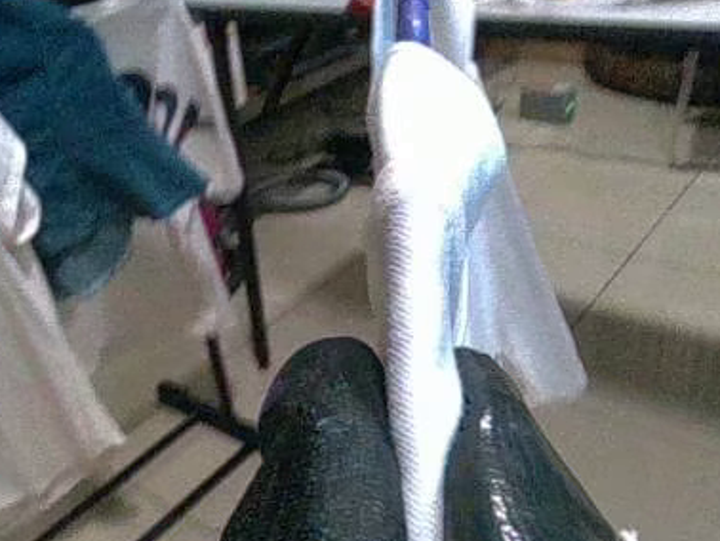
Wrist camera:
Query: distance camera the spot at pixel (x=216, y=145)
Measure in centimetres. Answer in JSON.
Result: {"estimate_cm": 100.5}
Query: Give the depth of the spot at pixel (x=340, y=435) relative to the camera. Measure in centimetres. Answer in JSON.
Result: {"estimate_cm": 6.6}
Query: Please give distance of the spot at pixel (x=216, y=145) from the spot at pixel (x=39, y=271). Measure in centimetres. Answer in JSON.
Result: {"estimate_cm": 28.9}
